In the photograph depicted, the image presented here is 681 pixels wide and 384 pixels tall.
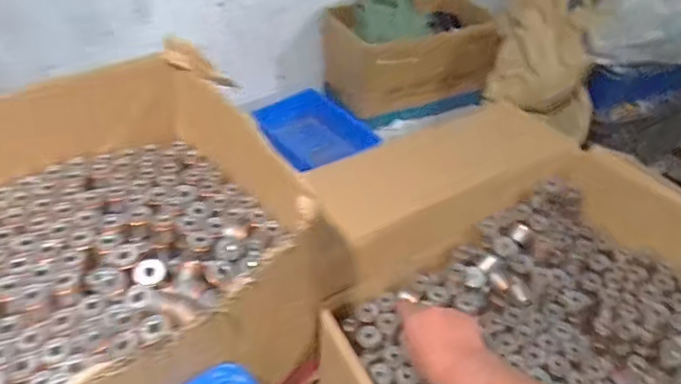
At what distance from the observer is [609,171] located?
0.796 meters

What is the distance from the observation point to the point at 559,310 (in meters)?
0.713

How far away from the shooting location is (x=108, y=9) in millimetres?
999

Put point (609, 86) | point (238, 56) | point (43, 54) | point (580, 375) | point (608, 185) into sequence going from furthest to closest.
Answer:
point (609, 86), point (238, 56), point (43, 54), point (608, 185), point (580, 375)

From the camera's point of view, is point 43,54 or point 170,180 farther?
point 43,54

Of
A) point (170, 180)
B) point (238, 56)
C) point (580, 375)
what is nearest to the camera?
point (170, 180)

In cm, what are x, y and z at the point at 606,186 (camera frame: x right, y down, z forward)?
(39.5, -0.9, 81.9)

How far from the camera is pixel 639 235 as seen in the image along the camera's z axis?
800 mm

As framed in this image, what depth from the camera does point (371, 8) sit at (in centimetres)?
122.7

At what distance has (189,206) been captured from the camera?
54.8cm

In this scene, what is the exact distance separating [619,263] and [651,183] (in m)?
0.115

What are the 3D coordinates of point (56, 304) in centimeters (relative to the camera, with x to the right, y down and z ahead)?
(-22.9, 9.0, 45.4)

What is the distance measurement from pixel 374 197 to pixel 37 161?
0.452 metres

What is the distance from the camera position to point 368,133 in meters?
1.223

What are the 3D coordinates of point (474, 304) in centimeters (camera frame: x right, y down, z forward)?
(16.7, 14.1, 69.3)

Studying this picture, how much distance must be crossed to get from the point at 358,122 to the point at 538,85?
52.1 cm

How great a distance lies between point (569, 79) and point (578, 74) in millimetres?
46

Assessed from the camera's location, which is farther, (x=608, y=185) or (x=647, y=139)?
(x=647, y=139)

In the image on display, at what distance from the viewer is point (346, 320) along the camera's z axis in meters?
0.673

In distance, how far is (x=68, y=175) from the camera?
1.819 ft

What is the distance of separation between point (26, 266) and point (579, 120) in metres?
1.438

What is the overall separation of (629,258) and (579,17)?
2.998 feet

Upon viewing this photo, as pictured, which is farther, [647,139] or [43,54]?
[647,139]
